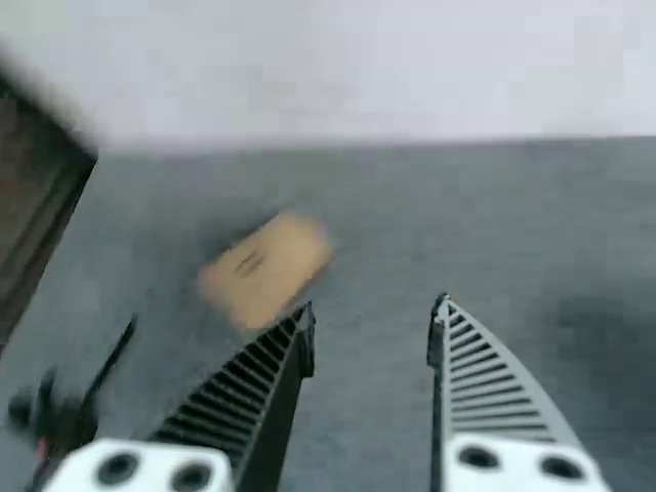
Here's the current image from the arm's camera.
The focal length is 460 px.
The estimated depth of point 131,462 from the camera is 0.075 m.
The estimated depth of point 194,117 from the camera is 0.448 m.
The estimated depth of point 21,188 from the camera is 0.494 m.
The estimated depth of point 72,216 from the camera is 0.488 m.
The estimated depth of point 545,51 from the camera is 0.345 m.
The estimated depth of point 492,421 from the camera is 0.083 m.
